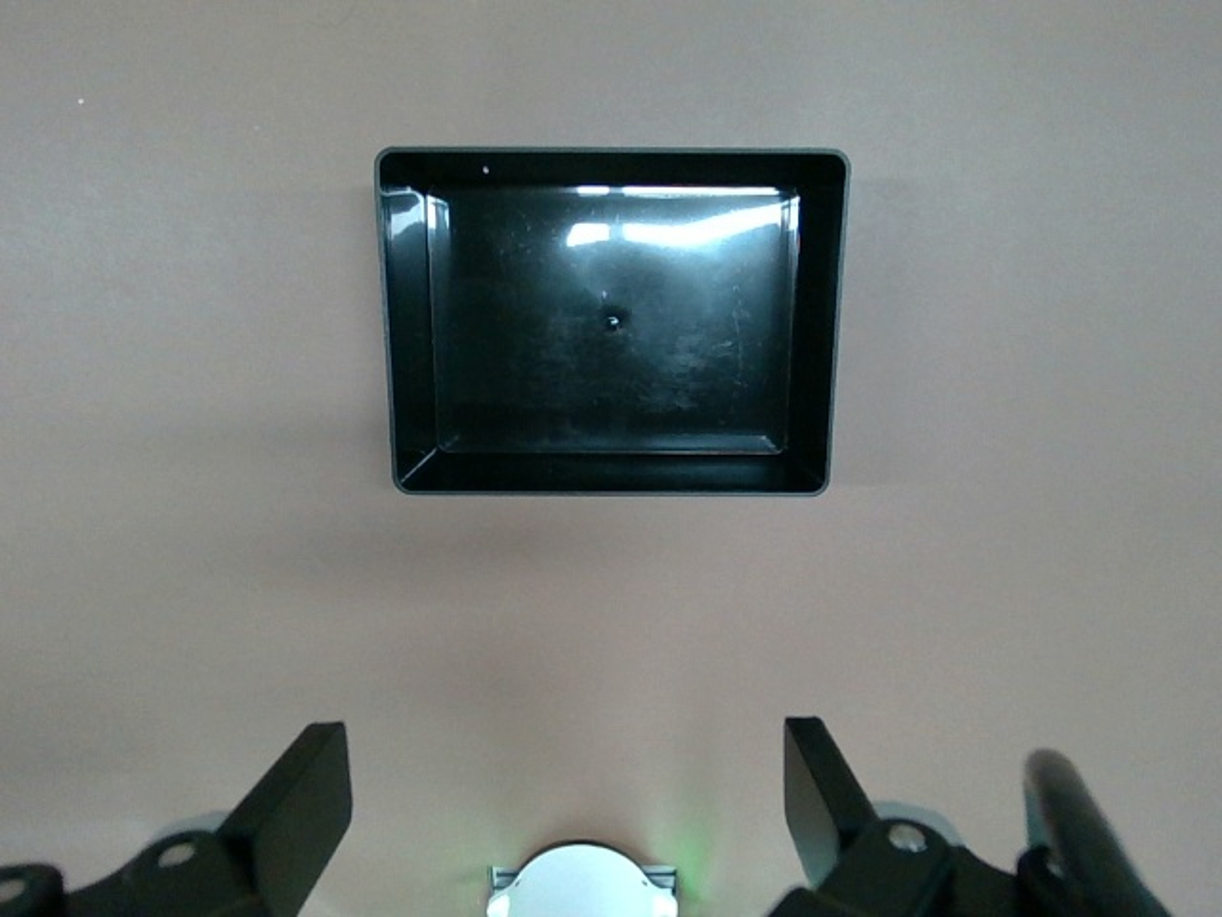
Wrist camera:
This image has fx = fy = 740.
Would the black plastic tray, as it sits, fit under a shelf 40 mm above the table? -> no
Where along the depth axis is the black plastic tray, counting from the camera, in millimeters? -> The camera sees the black plastic tray at a depth of 619 mm.
